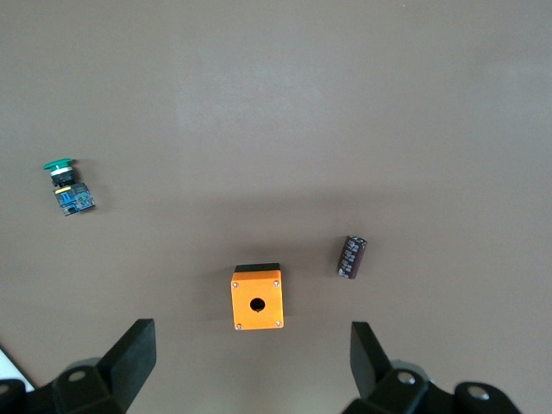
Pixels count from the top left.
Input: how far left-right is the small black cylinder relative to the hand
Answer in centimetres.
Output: 12.7 cm to the right
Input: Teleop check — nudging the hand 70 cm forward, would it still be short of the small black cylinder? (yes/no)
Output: no
